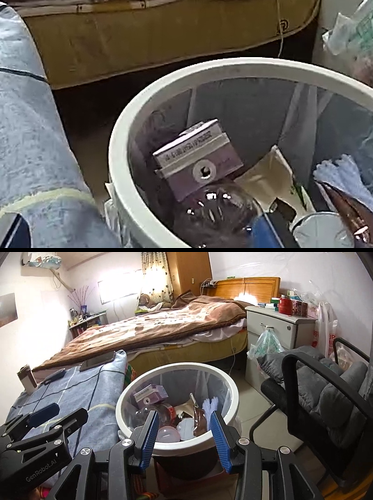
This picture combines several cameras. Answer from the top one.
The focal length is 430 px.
To grasp the purple box seen at (192,154), the gripper must open about 50 mm.
